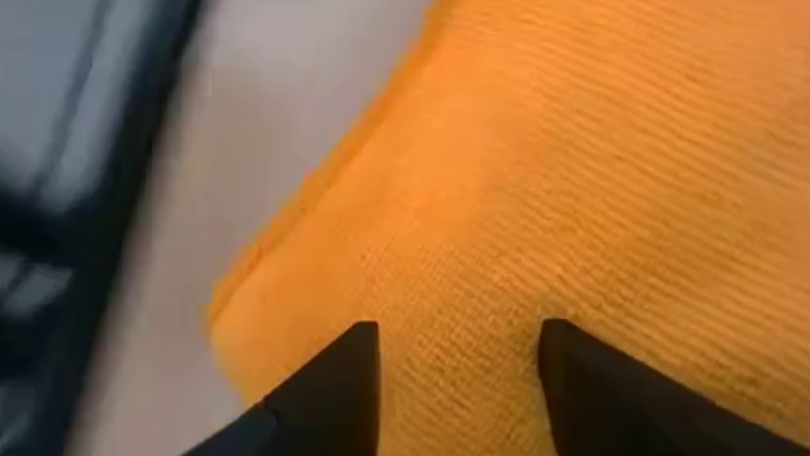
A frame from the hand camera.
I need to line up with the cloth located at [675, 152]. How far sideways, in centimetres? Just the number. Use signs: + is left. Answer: -3.2
